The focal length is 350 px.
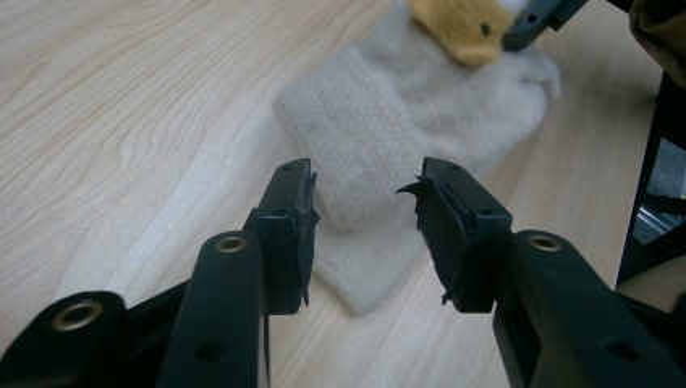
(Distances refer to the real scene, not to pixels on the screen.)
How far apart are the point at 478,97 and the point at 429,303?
109 millimetres

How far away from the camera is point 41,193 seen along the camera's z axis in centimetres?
17.1

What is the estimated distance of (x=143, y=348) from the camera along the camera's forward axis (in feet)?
0.20

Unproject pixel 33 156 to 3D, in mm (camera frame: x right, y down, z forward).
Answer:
(-158, -20, 178)

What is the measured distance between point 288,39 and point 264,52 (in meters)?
0.02

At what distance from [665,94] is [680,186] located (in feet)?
3.62

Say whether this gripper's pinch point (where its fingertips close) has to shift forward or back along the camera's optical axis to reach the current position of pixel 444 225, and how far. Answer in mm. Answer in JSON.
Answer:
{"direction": "back", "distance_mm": 19}

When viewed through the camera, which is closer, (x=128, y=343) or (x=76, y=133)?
(x=128, y=343)

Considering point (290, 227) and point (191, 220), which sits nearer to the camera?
point (290, 227)

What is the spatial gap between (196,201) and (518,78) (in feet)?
0.54

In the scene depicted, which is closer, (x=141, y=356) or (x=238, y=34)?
(x=141, y=356)

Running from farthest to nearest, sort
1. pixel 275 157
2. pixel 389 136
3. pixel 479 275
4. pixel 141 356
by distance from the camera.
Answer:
pixel 275 157 → pixel 389 136 → pixel 479 275 → pixel 141 356

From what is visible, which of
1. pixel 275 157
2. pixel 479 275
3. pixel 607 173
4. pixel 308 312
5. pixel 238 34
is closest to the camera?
pixel 479 275

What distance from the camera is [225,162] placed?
0.20m

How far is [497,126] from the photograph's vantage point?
0.492ft

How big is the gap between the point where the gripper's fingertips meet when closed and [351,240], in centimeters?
7.5

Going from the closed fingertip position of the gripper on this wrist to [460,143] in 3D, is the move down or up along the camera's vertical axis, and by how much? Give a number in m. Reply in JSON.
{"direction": "up", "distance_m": 0.024}

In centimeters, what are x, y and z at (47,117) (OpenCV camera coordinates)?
(-16.0, -4.2, 18.8)

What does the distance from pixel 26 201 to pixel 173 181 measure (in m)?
0.07

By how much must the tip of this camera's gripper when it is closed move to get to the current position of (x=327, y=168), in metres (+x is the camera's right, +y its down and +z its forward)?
(-0.017, -0.013, 0.048)

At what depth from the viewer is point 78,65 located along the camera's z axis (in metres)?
0.20

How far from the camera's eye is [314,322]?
0.568 feet

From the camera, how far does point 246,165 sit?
0.20 meters

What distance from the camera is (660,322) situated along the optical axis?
0.07 metres

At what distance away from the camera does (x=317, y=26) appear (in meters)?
0.26

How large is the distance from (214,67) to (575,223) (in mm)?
260

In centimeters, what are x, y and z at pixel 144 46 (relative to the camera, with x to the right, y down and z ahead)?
(-12.6, -9.4, 22.1)
